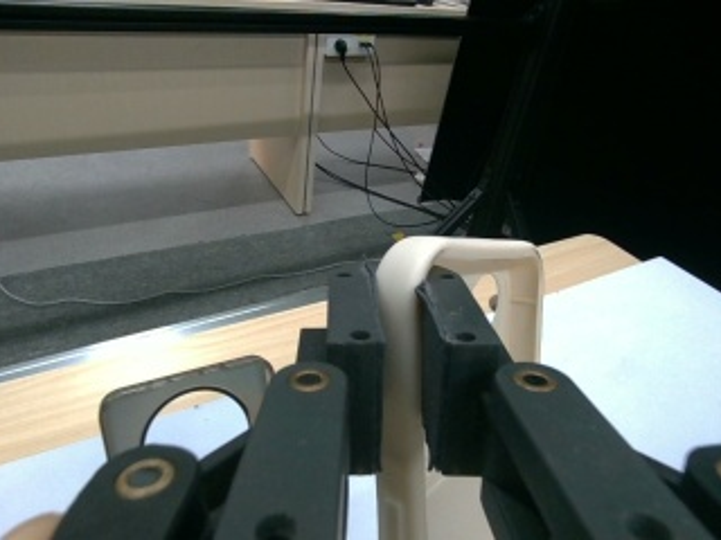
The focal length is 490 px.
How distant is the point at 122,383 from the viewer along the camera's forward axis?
408 mm

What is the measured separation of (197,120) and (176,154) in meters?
0.782

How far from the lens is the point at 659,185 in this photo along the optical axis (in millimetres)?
1156

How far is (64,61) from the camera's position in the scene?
4.168ft

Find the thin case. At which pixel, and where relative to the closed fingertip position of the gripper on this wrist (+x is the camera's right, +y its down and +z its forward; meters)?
(404, 372), offset (0.001, 0.012, -0.018)

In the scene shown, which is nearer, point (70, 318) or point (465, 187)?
point (70, 318)

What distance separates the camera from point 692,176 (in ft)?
3.564

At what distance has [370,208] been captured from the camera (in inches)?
79.84

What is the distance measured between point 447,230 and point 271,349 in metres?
1.204

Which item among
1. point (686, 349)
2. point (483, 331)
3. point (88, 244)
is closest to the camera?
point (483, 331)

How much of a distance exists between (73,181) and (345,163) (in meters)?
1.168

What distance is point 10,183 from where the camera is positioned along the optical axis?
1.863m

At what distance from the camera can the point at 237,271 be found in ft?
5.208

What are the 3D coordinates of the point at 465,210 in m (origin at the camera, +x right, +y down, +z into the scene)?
(0.338, -0.193, 1.591)

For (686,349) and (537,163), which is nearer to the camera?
(686,349)

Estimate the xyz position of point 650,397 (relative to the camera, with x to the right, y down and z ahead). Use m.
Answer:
(0.260, 0.114, 0.441)

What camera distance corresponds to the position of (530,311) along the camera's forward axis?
0.560 feet

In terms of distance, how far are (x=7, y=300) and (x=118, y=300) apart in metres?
0.300
